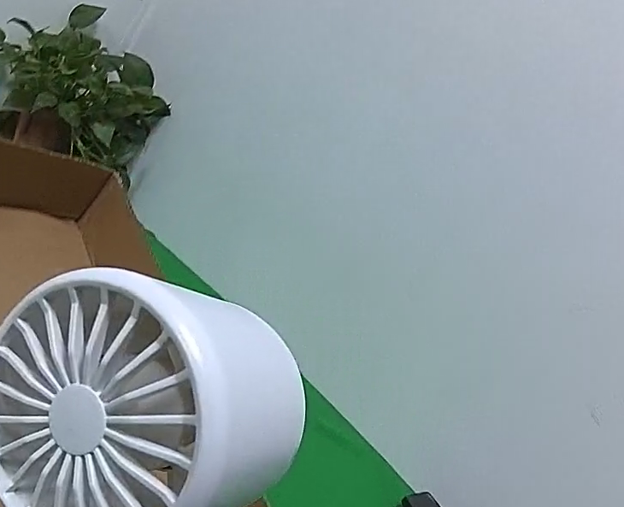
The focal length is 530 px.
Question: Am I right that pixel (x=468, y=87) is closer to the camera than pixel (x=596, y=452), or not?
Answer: No

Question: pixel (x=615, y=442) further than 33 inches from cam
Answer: No

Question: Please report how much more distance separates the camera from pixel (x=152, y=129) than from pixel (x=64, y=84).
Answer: 6.2 inches

